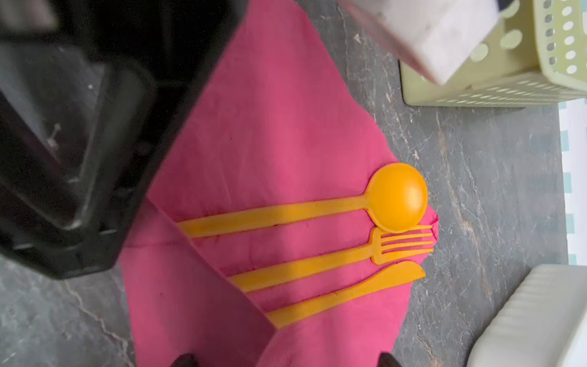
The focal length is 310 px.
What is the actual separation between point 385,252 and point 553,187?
0.377m

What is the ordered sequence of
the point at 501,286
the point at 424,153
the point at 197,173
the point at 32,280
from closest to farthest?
the point at 32,280 → the point at 197,173 → the point at 424,153 → the point at 501,286

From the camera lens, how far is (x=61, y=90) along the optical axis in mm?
104

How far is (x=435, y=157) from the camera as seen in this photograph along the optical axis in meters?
0.248

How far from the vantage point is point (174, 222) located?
0.109 meters

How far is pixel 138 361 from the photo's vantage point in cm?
10.9

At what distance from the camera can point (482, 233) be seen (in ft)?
0.955

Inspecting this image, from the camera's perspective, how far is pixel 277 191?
15.1 cm

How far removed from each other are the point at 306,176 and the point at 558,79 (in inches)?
5.44

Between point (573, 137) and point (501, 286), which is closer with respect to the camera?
point (501, 286)

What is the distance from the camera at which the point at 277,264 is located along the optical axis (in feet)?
0.484

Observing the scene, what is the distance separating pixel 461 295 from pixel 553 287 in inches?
4.57

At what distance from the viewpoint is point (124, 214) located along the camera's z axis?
0.235 ft

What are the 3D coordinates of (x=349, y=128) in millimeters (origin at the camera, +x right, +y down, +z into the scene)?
(33, -30, 185)

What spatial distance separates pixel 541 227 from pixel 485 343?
216 millimetres

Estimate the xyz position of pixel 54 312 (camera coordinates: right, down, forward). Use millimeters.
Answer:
(-79, 40, 97)

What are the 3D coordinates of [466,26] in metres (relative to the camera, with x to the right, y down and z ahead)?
(0.040, -0.034, 0.075)

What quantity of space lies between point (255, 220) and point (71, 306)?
0.243 feet

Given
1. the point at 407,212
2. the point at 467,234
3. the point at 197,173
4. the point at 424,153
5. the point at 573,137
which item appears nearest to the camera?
the point at 197,173

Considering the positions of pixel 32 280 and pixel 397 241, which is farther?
pixel 397 241

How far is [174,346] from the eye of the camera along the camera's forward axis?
0.105 metres

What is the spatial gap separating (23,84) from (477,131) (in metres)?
0.326

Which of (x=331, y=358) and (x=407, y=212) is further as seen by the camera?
(x=407, y=212)
